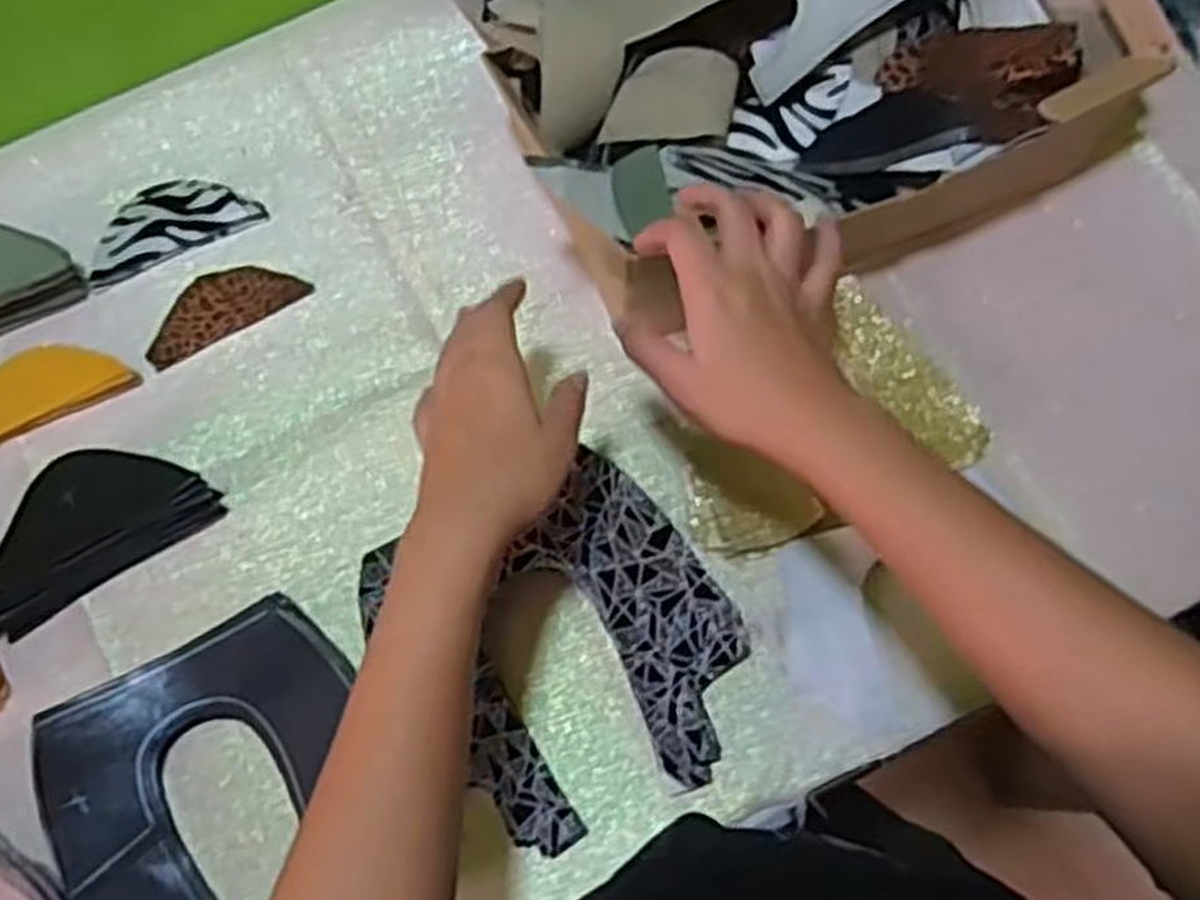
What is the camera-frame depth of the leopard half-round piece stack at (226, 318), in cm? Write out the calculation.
Edges: (146, 360), (302, 279)
Actual size parallel to the image plane ≈ 11.1 cm
Size in the image = √((302 - 146)² + (360 - 279)²) = 176 px
Focal length ≈ 1040 px
Depth = focal length × actual size / size in the image = 1040 × 11.1 / 176 = 65.6 cm
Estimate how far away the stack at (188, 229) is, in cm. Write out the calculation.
Edges: (89, 276), (265, 205)
Actual size parallel to the image plane ≈ 12.2 cm
Size in the image = √((265 - 89)² + (276 - 205)²) = 190 px
Depth = focal length × actual size / size in the image = 1040 × 12.2 / 190 = 66.8 cm
